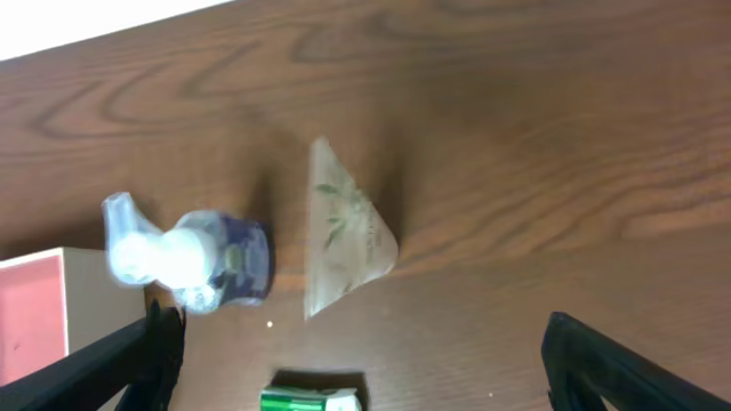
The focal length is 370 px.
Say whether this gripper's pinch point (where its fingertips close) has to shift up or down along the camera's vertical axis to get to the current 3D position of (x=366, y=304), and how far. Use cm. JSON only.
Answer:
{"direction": "down", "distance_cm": 6.0}

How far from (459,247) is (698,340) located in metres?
0.21

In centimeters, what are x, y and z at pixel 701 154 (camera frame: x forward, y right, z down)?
(33.1, 30.7, -4.4)

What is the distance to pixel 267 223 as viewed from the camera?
1.251ft

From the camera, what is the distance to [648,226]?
0.33 meters

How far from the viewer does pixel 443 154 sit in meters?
0.37

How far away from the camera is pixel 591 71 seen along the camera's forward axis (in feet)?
1.18

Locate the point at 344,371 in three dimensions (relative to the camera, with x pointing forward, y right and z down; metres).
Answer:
(0.343, -0.016, 0.156)

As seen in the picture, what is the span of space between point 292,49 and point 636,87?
0.35 m

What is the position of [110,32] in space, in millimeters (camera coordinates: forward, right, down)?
(457, -314, -214)

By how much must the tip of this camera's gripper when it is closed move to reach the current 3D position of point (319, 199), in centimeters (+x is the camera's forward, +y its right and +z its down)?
(7.3, -1.9, -3.7)

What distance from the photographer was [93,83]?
1.469 ft

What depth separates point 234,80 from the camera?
0.42 meters

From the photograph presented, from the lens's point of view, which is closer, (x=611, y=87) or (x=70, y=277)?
(x=70, y=277)

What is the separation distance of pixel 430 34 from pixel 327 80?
120 millimetres

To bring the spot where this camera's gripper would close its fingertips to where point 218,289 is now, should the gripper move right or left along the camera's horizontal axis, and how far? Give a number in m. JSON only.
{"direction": "left", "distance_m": 0.106}

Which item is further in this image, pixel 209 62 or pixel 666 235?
pixel 209 62

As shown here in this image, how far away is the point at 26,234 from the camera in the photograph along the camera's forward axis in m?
0.42

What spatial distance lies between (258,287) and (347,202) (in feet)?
0.59

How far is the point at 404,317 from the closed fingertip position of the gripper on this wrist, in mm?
262

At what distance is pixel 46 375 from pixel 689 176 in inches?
17.37

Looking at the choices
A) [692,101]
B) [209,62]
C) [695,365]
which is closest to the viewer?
[695,365]

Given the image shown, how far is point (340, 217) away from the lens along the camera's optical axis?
0.19 metres

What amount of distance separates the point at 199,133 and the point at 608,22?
0.44 meters

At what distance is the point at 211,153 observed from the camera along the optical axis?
0.41 meters

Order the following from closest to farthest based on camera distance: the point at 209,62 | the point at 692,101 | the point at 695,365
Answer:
the point at 695,365 < the point at 692,101 < the point at 209,62
